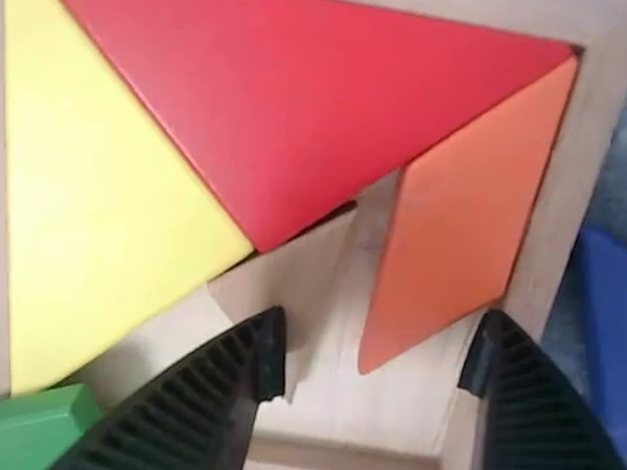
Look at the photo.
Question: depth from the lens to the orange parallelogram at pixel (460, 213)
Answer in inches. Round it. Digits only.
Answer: 5

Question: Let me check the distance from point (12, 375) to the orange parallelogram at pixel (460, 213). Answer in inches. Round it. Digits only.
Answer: 4

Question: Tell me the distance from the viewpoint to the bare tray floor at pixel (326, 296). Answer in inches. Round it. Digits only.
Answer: 5

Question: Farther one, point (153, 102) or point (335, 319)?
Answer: point (335, 319)

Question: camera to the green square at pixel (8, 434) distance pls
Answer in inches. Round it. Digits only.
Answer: 5

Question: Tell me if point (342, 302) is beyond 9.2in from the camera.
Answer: no

